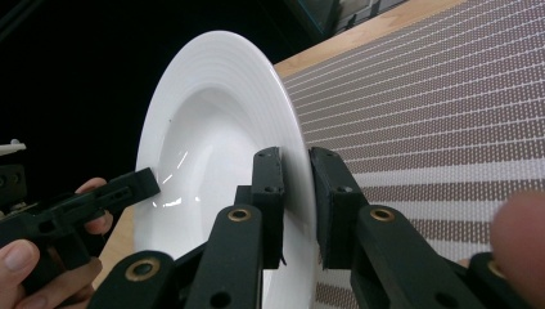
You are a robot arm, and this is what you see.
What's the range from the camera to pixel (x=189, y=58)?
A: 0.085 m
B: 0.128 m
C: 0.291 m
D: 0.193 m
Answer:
D
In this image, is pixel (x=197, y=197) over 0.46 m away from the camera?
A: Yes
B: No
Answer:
B
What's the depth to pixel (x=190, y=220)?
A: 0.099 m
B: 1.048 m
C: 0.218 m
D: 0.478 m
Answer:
C
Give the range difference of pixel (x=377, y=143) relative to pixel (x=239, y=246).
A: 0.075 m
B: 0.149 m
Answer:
B
